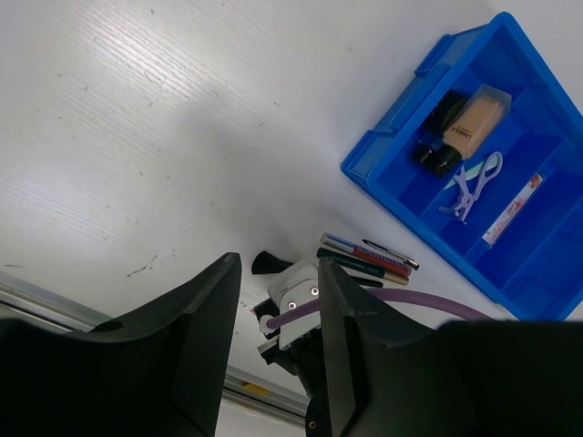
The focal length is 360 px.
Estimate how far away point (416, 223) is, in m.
0.352
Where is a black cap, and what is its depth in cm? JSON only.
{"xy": [448, 157], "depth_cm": 36.1}
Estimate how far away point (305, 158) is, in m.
0.396
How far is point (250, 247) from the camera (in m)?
0.413
